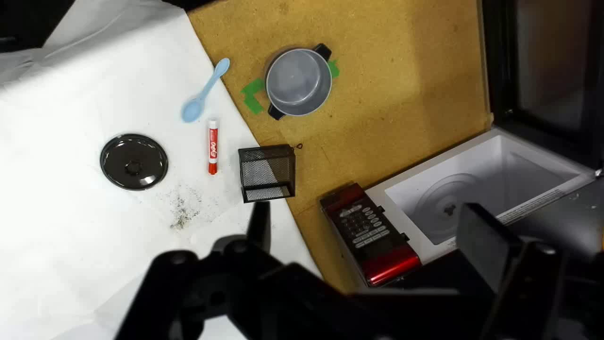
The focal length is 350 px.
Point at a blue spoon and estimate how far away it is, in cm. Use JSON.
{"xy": [206, 92], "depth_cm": 65.1}
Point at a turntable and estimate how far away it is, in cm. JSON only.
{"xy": [448, 208], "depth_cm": 93.3}
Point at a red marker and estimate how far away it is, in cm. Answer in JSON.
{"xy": [213, 146], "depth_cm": 69.4}
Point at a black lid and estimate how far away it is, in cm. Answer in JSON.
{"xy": [134, 162], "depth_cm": 67.0}
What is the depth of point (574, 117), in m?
0.683
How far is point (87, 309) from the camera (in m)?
0.811
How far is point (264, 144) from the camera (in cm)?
74.7
